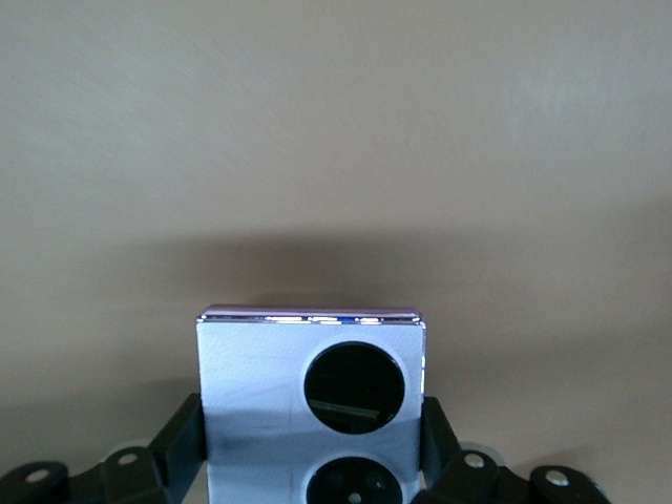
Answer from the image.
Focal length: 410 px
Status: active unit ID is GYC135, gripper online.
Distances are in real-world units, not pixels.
What's the straight distance from point (650, 208) over to point (77, 231)?
That's roughly 0.288 m.
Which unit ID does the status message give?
GYC135
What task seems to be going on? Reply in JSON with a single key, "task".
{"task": "holding a phone with the gripper"}
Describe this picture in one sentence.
A pale lavender phone with two big round black camera lenses is held between two black gripper fingers in front of a plain, shadowed greyish-beige surface.
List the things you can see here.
A phone, two black gripper fingers and a plain beige-grey surface.
